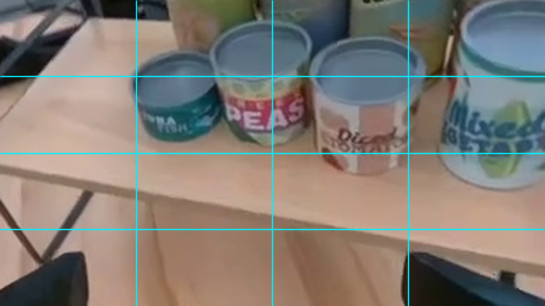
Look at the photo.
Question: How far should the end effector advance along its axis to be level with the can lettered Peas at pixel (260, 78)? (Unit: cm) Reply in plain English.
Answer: 21.7 centimetres more.

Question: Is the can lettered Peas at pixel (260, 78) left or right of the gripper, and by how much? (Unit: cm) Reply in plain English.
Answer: It's 2.2 centimetres right.

